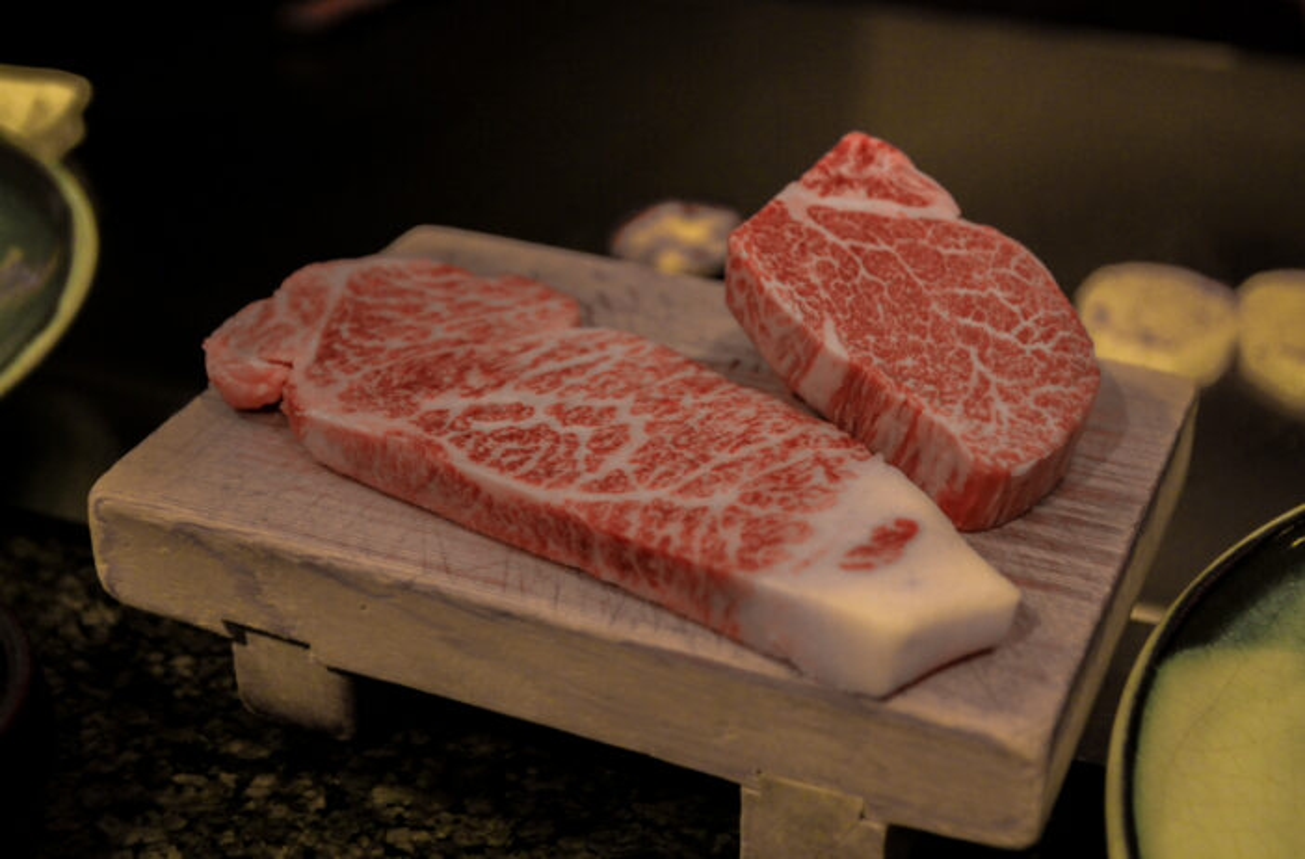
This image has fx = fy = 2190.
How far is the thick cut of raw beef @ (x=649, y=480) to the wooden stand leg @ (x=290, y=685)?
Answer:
~11.7 centimetres
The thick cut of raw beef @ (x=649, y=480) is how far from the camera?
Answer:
~53.9 centimetres
